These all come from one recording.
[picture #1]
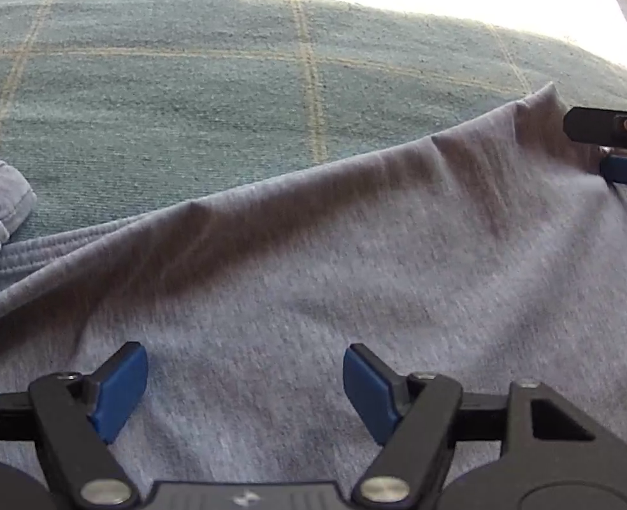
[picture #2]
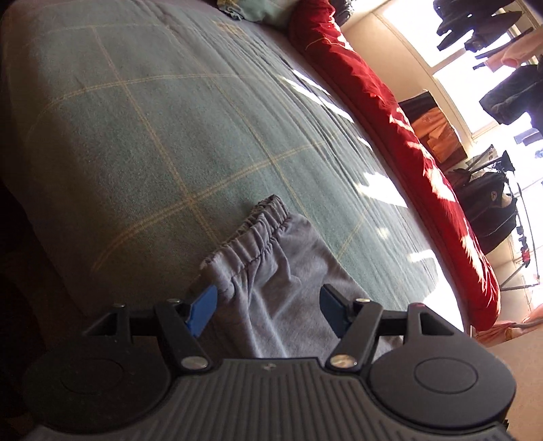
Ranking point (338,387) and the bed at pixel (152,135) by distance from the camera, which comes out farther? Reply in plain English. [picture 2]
The bed at pixel (152,135) is further away.

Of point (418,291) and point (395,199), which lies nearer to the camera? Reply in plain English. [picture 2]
Point (418,291), it seems.

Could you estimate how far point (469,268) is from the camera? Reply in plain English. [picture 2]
Looks like 82.9 centimeters.

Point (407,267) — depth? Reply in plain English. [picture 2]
About 53.3 centimeters from the camera.

